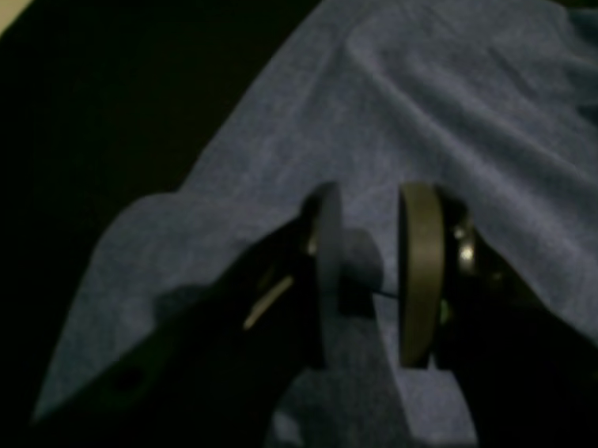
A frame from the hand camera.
Input: What's the camera-distance offset of the surface at (515, 39) beyond the surface at (78, 368), in cm?
Output: 7.8 cm
Input: What's the camera-distance offset of the surface at (573, 58) beyond the surface at (293, 416), in cm?
Output: 7.7 cm
Input: What's the camera-distance offset of the surface at (318, 153) beyond the surface at (567, 231), in cm?
Output: 4.2 cm
